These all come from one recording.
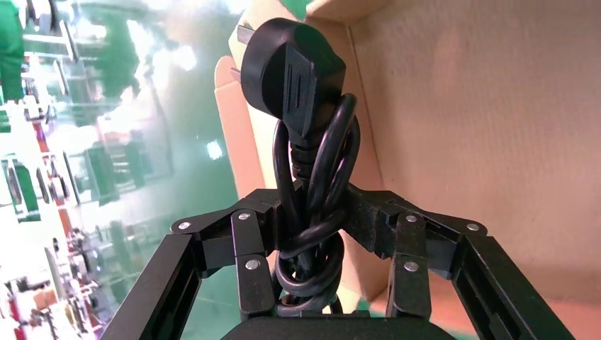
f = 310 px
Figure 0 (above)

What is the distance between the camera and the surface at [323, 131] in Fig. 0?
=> 0.133 metres
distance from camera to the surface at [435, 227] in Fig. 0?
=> 0.122 metres
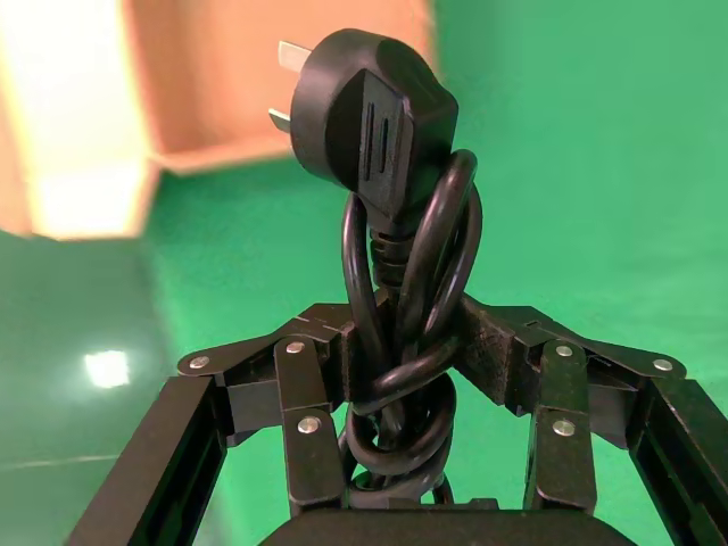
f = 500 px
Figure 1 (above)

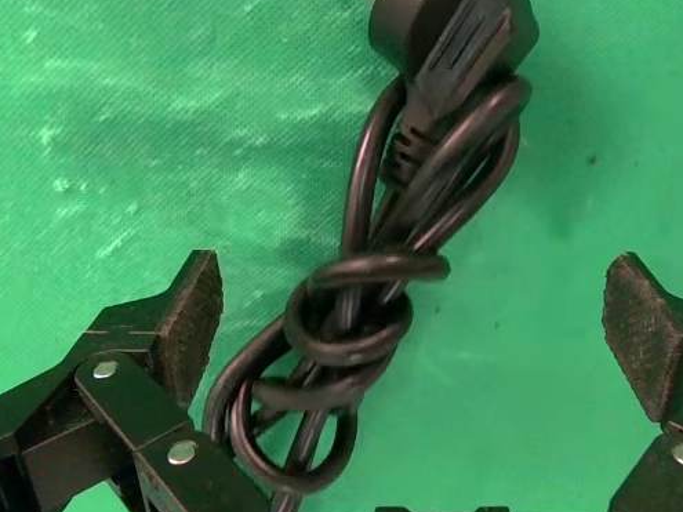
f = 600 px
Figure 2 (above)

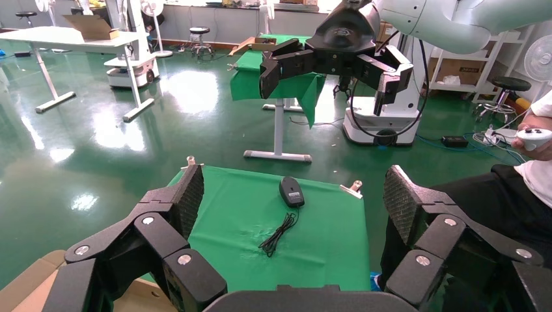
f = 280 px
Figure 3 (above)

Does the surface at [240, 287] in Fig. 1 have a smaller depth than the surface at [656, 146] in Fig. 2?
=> No
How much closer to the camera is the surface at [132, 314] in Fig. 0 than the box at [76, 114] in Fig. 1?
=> 0.297 metres
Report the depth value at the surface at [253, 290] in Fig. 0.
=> 0.087 metres
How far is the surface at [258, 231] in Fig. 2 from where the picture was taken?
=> 0.177 metres
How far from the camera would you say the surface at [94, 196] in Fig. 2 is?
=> 0.172 metres
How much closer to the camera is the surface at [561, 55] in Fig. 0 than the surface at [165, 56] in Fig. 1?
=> 0.149 metres
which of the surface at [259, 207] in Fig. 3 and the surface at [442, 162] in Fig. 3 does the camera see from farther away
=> The surface at [442, 162] in Fig. 3
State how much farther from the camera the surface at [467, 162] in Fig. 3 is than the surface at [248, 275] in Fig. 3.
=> 1.720 metres
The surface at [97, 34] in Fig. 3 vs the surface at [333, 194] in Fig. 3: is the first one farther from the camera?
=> Yes
